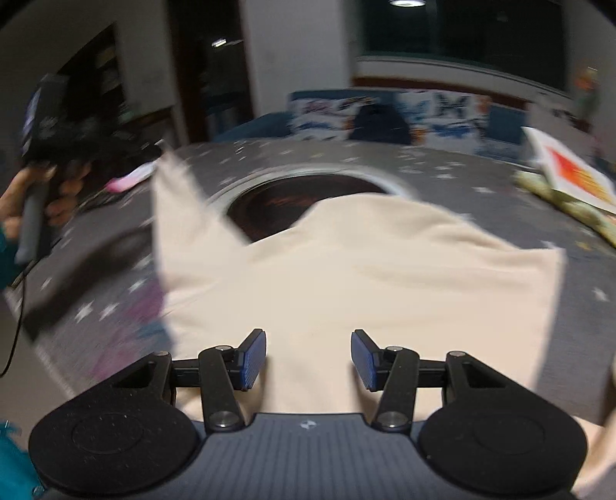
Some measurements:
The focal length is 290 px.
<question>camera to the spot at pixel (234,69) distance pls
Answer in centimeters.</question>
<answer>~322.7 centimeters</answer>
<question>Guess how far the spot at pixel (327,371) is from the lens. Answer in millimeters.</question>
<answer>~169 millimeters</answer>
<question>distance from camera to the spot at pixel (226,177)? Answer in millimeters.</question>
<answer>~485 millimeters</answer>
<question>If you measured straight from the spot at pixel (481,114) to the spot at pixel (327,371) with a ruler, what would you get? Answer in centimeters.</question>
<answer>~185.3 centimeters</answer>
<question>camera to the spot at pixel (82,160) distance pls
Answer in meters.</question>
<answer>~0.211 meters</answer>
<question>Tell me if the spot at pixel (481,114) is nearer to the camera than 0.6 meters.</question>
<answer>no</answer>
